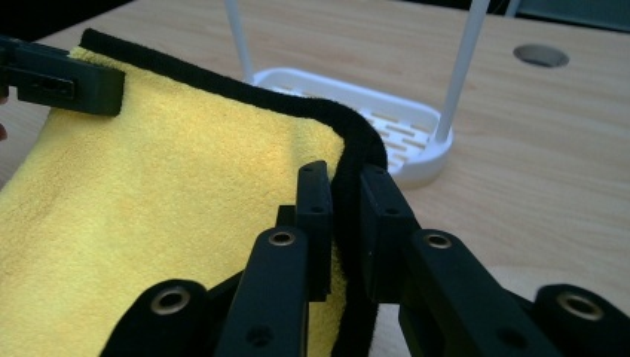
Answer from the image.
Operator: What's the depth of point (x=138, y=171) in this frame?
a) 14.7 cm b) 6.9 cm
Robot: a
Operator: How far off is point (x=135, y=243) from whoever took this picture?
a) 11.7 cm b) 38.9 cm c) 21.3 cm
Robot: a
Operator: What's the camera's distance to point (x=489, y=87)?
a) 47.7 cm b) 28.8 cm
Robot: b
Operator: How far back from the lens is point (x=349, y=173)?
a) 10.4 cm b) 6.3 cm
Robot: a
